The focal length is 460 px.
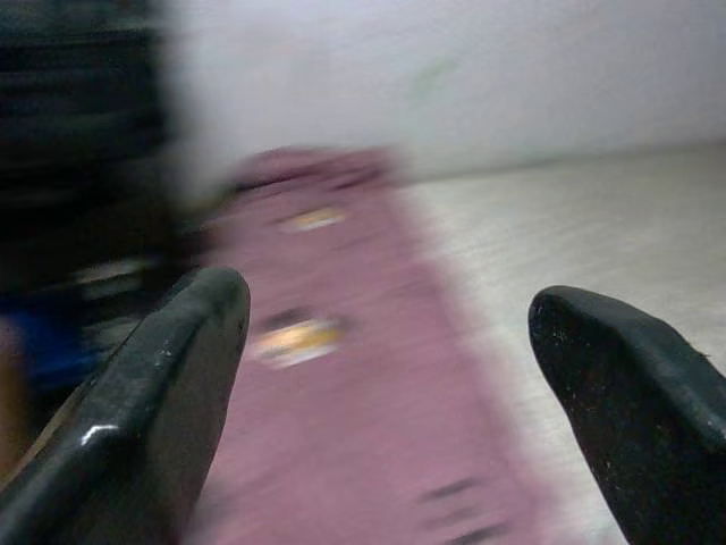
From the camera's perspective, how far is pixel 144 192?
966mm

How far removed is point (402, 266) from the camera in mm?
840

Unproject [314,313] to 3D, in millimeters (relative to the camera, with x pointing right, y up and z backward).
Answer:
(-81, -70, -741)

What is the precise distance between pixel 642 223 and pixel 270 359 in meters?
0.812

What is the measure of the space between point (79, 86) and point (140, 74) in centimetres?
10.3

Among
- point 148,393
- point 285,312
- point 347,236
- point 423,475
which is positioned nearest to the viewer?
point 148,393

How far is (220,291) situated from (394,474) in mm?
424

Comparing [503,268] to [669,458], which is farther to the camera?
[503,268]

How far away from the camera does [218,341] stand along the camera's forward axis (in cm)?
8.0

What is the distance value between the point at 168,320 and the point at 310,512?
1.351ft

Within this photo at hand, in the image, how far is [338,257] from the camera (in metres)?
0.897

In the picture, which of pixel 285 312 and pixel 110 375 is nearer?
pixel 110 375

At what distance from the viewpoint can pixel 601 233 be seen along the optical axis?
937 millimetres

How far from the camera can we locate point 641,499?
67mm

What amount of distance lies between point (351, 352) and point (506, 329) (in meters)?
0.239

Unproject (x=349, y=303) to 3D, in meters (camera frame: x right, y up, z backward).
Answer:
(-0.025, -0.055, -0.753)

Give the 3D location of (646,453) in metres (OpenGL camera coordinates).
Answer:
(0.040, -0.026, -0.065)

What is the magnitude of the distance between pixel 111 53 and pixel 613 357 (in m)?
0.982

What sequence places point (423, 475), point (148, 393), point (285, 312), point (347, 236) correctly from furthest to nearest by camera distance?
1. point (347, 236)
2. point (285, 312)
3. point (423, 475)
4. point (148, 393)

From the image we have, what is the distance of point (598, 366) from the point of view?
0.077 metres

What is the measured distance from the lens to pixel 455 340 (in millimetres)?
634

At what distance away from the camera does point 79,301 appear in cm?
99.5

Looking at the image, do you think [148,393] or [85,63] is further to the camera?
[85,63]
